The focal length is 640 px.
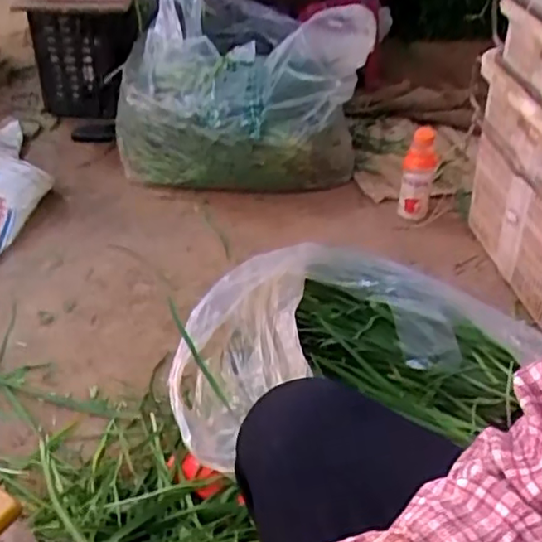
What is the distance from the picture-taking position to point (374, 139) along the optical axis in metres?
1.598

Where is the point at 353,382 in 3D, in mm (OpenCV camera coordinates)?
(113, 153, 869)

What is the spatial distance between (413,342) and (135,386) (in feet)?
1.474

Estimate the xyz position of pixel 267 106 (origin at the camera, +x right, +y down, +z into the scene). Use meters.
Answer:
(-0.008, -0.327, 1.306)

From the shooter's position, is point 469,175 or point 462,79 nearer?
point 469,175

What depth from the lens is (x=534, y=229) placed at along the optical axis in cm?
109.6

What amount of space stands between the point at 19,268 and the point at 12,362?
25.2 cm

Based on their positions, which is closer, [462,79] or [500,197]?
[500,197]

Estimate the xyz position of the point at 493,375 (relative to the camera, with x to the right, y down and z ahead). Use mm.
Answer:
(302, 143, 868)

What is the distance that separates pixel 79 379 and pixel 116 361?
6.7 centimetres

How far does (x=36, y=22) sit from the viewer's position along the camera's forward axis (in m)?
1.583

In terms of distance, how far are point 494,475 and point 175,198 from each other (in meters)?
1.156

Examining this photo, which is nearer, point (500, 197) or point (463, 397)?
point (463, 397)

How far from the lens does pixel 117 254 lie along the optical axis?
129.9 cm

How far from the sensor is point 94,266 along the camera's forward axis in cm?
127.6

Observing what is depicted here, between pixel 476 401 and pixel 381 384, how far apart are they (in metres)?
0.136

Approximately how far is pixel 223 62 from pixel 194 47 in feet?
0.228

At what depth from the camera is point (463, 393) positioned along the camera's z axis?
2.931ft

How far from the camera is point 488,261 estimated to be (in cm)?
129.4

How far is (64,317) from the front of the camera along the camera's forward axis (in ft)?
3.854

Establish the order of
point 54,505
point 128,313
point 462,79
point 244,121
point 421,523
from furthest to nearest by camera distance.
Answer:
point 462,79, point 244,121, point 128,313, point 54,505, point 421,523

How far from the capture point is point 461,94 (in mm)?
1666

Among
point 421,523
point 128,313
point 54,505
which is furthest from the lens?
point 128,313
